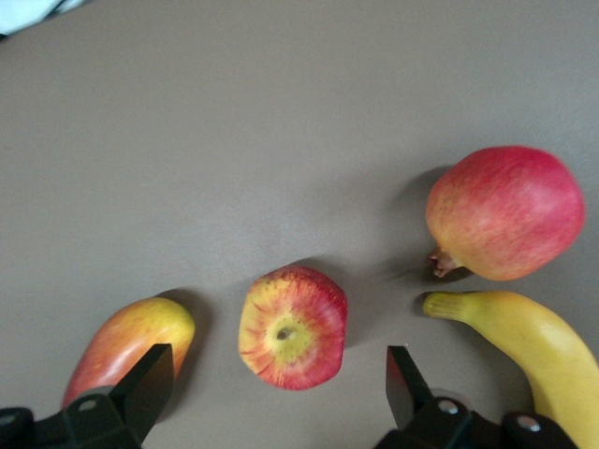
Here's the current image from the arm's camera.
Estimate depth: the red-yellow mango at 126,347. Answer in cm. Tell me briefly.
About 22.9 cm from the camera.
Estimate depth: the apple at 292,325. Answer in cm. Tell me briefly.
About 20.2 cm from the camera.
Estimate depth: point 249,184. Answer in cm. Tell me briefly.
About 26.7 cm from the camera.
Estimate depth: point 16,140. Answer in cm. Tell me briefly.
About 28.8 cm from the camera.
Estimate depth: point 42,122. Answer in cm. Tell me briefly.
About 28.5 cm from the camera.
